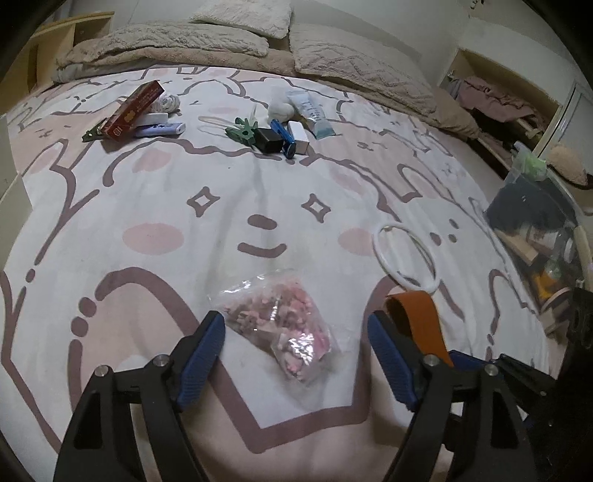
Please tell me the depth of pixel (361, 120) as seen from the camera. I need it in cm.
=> 44.1 centimetres
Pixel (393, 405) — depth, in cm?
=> 11.0 centimetres
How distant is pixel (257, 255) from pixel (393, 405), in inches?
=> 5.3 inches
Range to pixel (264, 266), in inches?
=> 5.8 inches
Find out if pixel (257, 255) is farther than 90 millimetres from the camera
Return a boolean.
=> true
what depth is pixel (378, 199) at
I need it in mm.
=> 245 millimetres
